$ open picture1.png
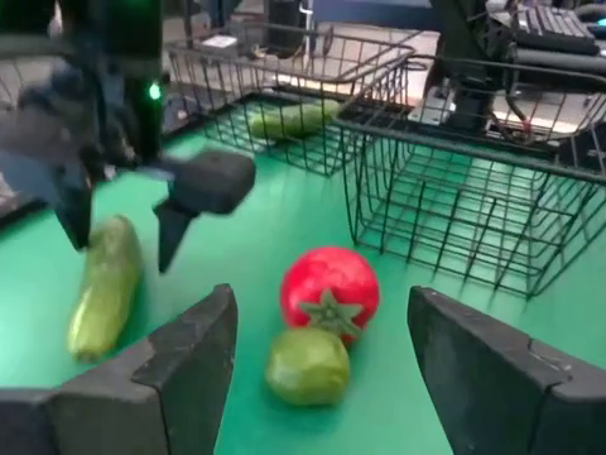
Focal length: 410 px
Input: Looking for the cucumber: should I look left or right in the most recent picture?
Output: Left
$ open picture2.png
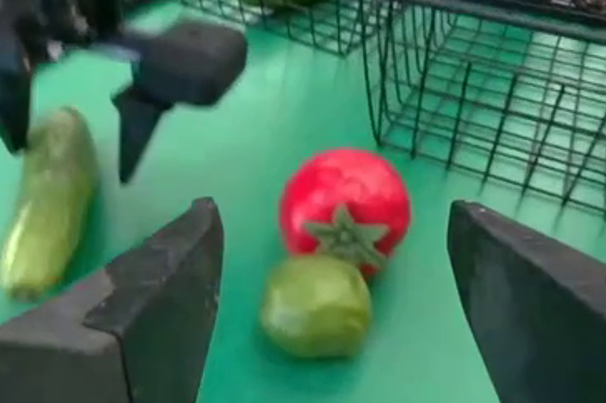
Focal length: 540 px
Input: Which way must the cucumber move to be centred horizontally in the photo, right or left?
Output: Right
